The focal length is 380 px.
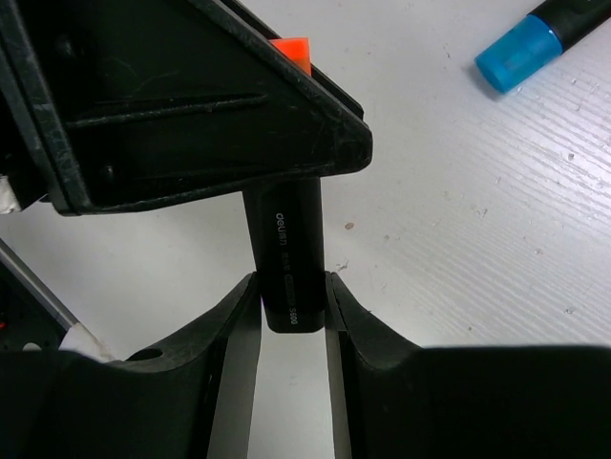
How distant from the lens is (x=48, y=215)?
1.103 ft

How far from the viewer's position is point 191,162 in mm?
102

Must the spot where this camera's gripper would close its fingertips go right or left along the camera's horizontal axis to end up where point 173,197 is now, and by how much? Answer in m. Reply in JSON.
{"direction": "left", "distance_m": 0.031}

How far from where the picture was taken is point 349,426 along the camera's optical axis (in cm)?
6.0

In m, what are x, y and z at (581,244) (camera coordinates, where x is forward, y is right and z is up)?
(0.197, 0.145, -0.006)

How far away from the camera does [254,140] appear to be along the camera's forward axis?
10.3 cm

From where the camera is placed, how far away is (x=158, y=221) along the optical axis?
293mm

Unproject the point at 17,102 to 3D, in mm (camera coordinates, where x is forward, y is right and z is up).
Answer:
(82, -64, 28)

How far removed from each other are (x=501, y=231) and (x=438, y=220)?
3.4 cm

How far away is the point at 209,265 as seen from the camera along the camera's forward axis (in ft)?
0.913

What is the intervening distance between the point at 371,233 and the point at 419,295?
0.047 m

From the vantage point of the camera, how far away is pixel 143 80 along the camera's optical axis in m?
0.093

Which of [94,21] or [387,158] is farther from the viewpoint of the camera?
[387,158]

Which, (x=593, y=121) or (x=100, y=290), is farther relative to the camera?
(x=100, y=290)

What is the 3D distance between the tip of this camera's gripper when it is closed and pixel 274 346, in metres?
0.129

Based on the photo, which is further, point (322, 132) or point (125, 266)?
point (125, 266)

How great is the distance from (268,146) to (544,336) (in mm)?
191

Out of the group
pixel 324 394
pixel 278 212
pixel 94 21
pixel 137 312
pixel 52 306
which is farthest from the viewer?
pixel 52 306

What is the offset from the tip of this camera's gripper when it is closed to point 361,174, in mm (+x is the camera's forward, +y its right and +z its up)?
(88, 39, 55)

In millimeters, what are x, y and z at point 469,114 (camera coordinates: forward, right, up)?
(214, 92, 67)

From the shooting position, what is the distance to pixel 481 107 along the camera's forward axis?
21.1cm

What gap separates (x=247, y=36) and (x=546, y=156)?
182 millimetres

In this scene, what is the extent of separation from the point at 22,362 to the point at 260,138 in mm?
80

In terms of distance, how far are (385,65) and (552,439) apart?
23.4 centimetres

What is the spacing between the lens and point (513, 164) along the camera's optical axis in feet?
0.679

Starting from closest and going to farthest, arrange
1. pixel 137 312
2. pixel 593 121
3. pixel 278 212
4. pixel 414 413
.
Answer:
pixel 414 413 → pixel 278 212 → pixel 593 121 → pixel 137 312

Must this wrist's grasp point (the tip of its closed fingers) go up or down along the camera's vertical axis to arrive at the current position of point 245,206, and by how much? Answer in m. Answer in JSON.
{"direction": "up", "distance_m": 0.028}
